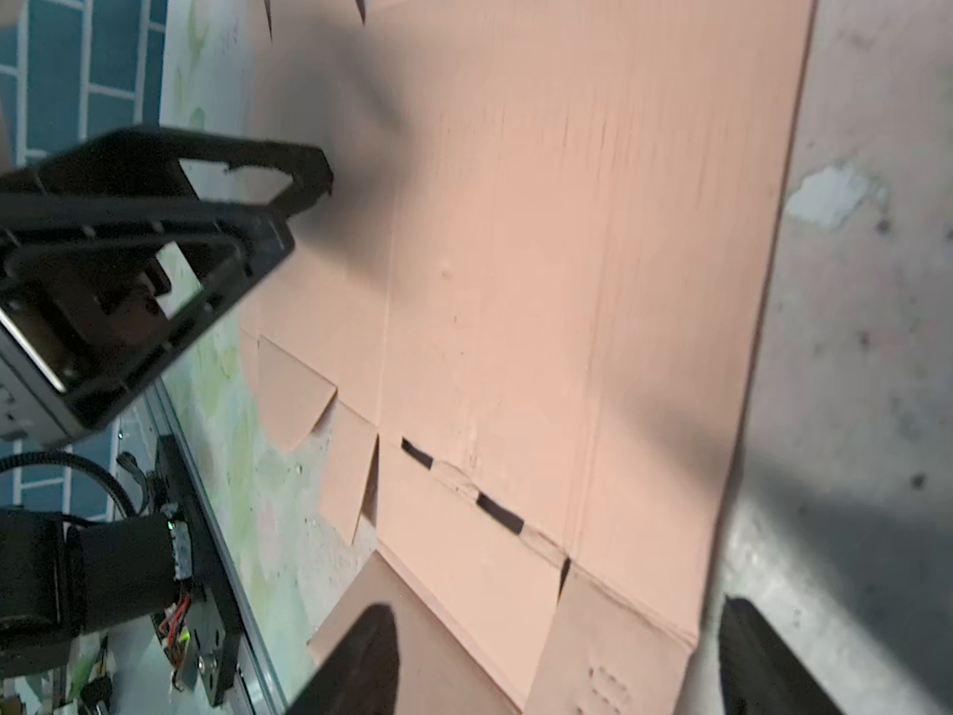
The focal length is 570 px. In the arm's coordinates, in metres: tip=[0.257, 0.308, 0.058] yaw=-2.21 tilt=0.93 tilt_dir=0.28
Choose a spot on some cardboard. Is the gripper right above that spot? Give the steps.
Cardboard: pixel (548, 107)
Where the gripper would land: (680, 562)
Error right in the image ≈ -0.040 m
Error up in the image ≈ 0.104 m
Image right, in the arm's axes = (cos(yaw), sin(yaw)) = (cos(-2.21), sin(-2.21)) = (-0.597, -0.803)
Image up, in the arm's axes = (-sin(yaw), cos(yaw)) = (0.803, -0.597)
Move = error right * image right + error up * image up = -0.040 * (-0.597, -0.803) + 0.104 * (0.803, -0.597) = (0.107, -0.030) m
Target = tip + move = (0.257, 0.308) + (0.107, -0.030) = (0.364, 0.278) m
Length of the move = sqrt(0.107^2 + (-0.030)^2) = 0.111 m
Lined up (within 0.02 m)? 0.111 >= 0.02, so no
